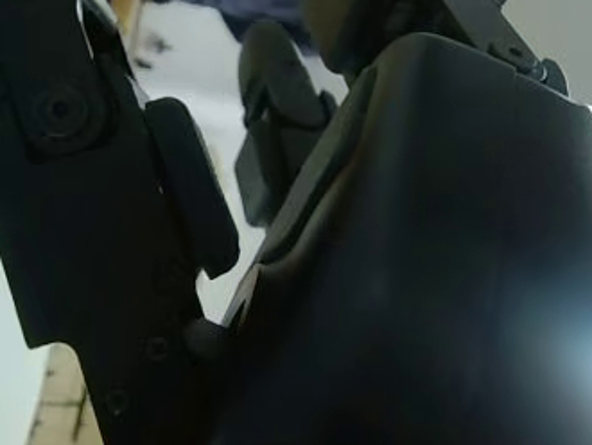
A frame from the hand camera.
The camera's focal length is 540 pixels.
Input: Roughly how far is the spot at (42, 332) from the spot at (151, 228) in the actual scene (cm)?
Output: 2.0 centimetres or so.
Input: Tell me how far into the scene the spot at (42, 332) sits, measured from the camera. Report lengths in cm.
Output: Looks like 7.0 centimetres.
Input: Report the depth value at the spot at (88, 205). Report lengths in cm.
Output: About 7.2 centimetres from the camera.
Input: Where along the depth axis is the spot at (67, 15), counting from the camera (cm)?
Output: 7.2 centimetres from the camera.
